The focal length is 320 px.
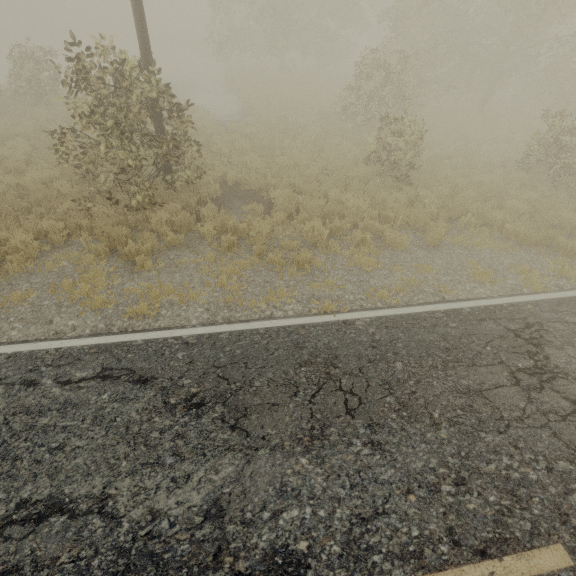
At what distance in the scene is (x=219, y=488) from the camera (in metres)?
3.37

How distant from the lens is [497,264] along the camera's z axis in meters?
7.61

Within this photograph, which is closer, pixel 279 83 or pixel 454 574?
pixel 454 574

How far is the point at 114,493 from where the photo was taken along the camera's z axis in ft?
10.7

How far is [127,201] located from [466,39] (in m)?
20.7

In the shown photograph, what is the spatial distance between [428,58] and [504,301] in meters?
18.3

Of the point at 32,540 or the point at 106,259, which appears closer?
the point at 32,540

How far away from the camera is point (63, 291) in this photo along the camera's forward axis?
606 cm

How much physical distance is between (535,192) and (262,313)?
32.6 feet

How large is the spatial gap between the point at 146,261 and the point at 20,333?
8.27 feet

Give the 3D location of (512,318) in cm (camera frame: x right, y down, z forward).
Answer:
(407, 57, 589)

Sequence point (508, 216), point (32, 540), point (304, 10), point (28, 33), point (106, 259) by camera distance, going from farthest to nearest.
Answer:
point (28, 33) → point (304, 10) → point (508, 216) → point (106, 259) → point (32, 540)

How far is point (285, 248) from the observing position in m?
7.62

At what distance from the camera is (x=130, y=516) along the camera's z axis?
10.2 feet

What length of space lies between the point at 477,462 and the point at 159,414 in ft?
12.9

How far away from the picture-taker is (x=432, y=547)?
3081 millimetres

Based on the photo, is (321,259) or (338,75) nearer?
(321,259)

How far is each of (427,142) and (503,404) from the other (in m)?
13.8

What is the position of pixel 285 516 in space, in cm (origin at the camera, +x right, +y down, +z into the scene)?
(-3, 236, 321)

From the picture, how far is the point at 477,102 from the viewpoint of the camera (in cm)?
2115

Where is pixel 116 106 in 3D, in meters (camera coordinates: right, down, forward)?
(-3.97, -4.18, 7.47)

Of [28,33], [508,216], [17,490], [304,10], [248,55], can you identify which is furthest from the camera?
[28,33]

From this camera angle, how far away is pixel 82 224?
7733mm
